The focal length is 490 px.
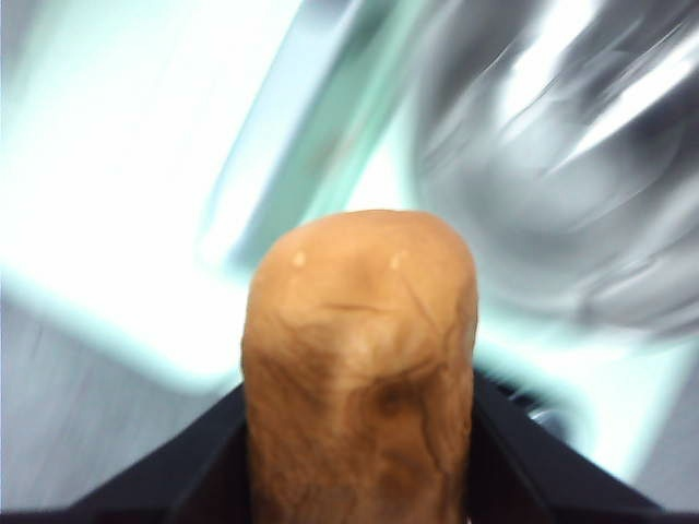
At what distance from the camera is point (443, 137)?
23.1 cm

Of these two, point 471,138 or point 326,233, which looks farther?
point 471,138

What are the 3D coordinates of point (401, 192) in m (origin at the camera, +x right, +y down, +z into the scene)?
(0.021, -0.033, 0.242)

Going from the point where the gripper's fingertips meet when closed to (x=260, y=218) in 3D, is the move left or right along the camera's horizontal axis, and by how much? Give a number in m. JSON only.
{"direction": "left", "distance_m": 0.045}

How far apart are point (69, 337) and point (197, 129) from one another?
0.187 metres

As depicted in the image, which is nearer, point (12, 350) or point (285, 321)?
point (285, 321)

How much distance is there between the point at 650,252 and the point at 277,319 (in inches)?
8.47

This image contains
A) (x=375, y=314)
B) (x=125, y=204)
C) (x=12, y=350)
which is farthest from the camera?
(x=12, y=350)

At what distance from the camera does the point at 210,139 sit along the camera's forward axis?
0.232 m

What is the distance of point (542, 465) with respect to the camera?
7.6 cm

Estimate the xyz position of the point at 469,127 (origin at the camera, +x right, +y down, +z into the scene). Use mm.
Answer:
(51, -61, 226)

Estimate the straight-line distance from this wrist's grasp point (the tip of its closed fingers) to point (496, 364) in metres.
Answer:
0.141

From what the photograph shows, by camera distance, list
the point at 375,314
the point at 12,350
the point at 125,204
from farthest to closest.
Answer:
the point at 12,350, the point at 125,204, the point at 375,314

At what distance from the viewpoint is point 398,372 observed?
8.0cm

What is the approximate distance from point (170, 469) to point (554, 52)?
208mm

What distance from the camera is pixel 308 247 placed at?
88mm

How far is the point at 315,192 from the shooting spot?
0.231m

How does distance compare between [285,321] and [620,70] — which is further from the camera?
[620,70]

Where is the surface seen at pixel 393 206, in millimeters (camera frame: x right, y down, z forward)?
(17, -26, 243)

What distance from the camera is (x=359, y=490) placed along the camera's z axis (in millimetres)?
81

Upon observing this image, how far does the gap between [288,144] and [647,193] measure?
168 mm

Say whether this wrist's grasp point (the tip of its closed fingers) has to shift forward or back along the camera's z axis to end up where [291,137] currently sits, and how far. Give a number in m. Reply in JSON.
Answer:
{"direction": "forward", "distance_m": 0.092}

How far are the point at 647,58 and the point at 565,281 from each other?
10.2 cm

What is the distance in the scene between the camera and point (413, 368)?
0.081m

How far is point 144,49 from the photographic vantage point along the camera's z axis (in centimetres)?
24.2

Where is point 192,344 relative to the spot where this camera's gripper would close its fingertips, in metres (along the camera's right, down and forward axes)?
(-0.078, 0.009, 0.106)

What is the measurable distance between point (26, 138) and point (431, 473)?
0.856 ft
